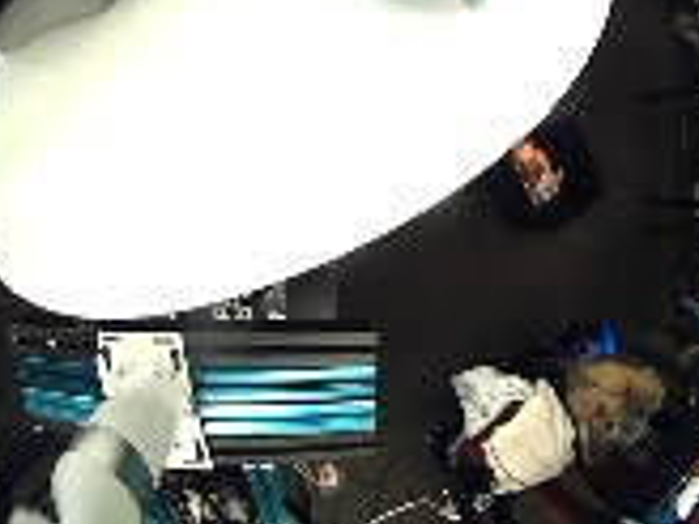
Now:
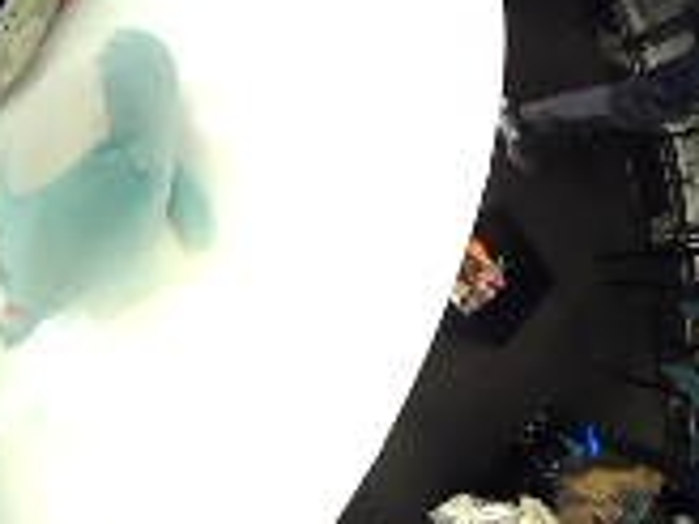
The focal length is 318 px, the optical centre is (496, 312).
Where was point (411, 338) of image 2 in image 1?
[554, 88]
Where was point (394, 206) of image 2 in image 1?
[557, 31]
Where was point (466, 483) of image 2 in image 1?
[492, 359]
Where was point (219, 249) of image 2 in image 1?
[480, 12]
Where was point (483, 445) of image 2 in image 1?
[510, 334]
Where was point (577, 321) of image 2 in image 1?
[612, 250]
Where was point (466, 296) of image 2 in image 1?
[525, 188]
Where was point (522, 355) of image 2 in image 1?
[559, 263]
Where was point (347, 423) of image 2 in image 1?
[515, 112]
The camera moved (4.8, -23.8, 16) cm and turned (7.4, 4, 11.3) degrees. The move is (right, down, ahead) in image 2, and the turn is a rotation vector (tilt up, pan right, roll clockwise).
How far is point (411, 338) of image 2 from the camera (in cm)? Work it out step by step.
Match in image 1: (554, 88)
Lens distortion: too large to triangulate
Estimated depth ≈ 19.0 cm
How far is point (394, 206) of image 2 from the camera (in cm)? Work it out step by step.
Match in image 1: (557, 31)
Lens distortion: too large to triangulate
Estimated depth ≈ 17.7 cm
